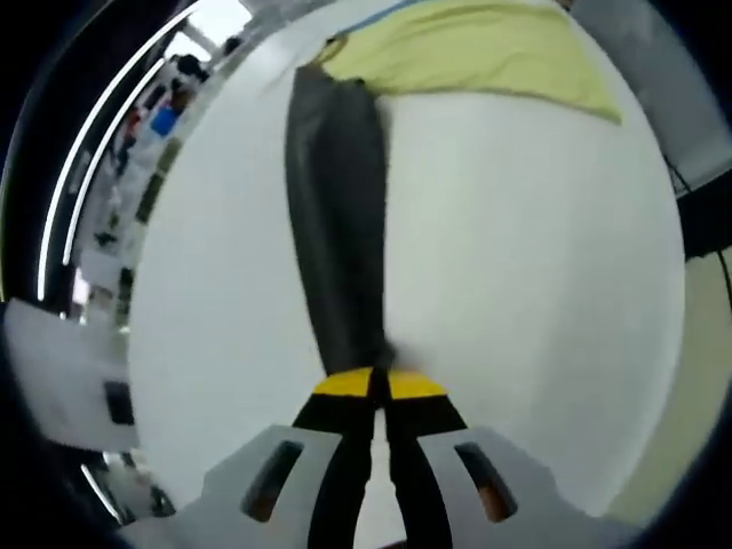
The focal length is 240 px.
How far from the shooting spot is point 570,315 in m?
0.11

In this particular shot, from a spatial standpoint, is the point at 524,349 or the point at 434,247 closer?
the point at 524,349

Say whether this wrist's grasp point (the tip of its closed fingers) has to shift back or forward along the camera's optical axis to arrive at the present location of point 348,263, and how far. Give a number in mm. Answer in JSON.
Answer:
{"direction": "forward", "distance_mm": 41}

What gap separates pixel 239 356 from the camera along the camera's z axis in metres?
0.20

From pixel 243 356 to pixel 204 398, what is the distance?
0.413ft

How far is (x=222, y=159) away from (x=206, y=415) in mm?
408

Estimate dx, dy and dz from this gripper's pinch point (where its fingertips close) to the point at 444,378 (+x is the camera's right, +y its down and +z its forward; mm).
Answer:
(43, 16, 6)

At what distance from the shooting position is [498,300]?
12.9cm

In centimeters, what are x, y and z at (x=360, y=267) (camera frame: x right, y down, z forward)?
(-1.0, 0.0, 16.4)

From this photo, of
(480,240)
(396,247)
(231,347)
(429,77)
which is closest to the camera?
(480,240)

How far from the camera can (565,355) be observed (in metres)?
0.10

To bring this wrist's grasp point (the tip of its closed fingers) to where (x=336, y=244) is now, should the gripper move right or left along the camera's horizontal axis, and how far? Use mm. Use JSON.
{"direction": "left", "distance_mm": 25}

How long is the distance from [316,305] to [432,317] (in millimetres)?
81

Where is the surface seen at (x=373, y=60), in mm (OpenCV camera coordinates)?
(-4, -270, 232)

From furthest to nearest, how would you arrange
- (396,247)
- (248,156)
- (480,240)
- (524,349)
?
(248,156) > (396,247) > (480,240) > (524,349)

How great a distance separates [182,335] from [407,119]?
1.337 feet

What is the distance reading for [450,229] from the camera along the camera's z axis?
15.1 cm

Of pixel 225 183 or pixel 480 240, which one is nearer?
pixel 480 240

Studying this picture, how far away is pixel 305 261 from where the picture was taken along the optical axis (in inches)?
7.13

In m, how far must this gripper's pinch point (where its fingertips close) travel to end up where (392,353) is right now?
0.03

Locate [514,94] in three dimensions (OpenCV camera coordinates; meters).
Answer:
(0.122, -0.152, 0.148)

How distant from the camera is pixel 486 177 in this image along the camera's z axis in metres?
0.15

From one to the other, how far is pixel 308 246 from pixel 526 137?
7.50 inches

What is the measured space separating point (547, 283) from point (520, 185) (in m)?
0.07

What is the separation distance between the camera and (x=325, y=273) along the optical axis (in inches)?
6.53

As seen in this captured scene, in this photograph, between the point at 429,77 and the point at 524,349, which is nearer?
the point at 524,349

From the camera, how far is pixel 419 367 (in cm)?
13.8
